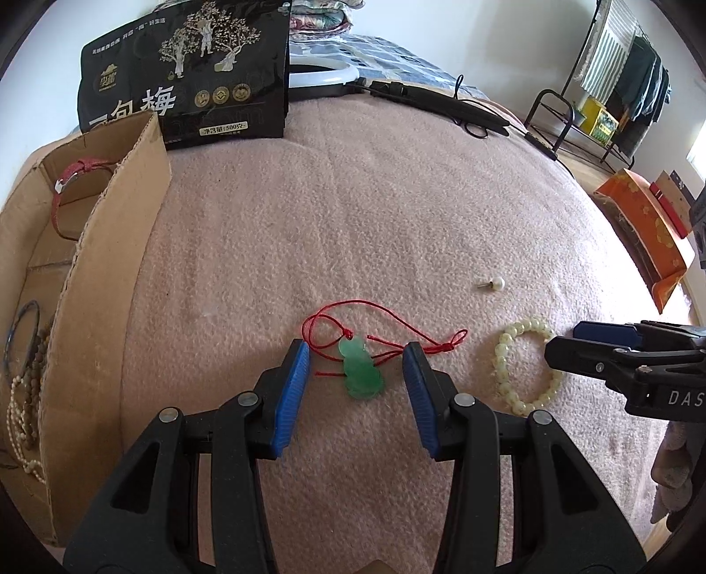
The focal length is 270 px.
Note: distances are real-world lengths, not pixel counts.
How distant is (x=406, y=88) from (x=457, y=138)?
0.351 ft

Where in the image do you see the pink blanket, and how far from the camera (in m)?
[353, 220], 0.172 m

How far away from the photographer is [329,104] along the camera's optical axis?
280 millimetres

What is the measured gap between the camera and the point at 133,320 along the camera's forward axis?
11.2 centimetres

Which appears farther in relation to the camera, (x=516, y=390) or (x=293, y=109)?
(x=293, y=109)

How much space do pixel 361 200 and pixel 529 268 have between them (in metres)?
0.136

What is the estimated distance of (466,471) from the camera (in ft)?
0.159

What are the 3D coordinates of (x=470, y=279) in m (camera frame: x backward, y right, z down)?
(-0.160, 0.073, 0.000)

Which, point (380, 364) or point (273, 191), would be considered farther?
point (273, 191)

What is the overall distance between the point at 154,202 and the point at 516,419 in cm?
22.7

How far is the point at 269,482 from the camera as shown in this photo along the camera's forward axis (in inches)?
3.40

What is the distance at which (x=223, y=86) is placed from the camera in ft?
0.563

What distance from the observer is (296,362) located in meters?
0.099

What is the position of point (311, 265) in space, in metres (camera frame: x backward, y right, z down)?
(-0.149, -0.024, -0.007)

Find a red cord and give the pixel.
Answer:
[385,341]

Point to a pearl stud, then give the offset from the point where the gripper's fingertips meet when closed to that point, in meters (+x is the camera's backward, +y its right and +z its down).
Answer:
[497, 281], offset (-0.026, 0.091, -0.033)

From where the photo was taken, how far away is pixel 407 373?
0.108 m

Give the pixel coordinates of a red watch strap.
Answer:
(71, 176)

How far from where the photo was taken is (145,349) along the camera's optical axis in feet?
0.346

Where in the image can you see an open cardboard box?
(101, 265)

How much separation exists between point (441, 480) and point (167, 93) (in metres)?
0.341

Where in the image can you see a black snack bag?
(185, 70)

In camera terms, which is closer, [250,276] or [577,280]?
[250,276]
